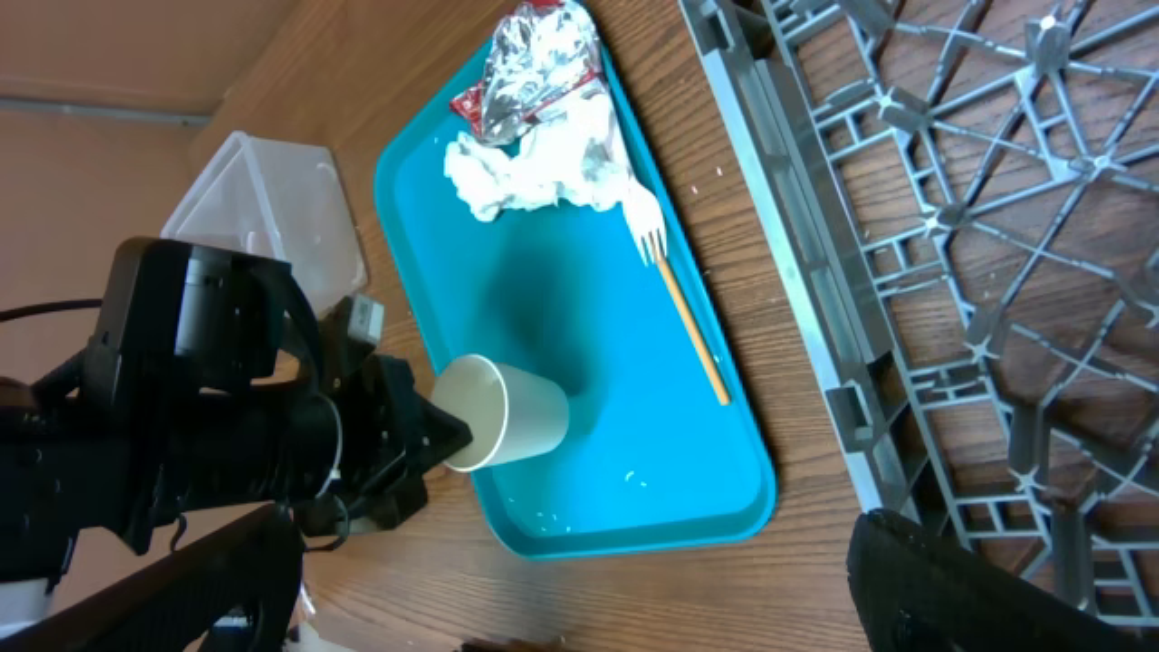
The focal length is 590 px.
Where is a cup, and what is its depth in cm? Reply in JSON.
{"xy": [497, 397], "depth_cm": 39.9}
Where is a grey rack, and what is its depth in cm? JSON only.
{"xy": [882, 444], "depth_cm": 27.1}
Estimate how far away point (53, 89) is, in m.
0.747
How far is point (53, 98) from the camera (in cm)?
76.9
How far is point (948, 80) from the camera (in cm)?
28.5
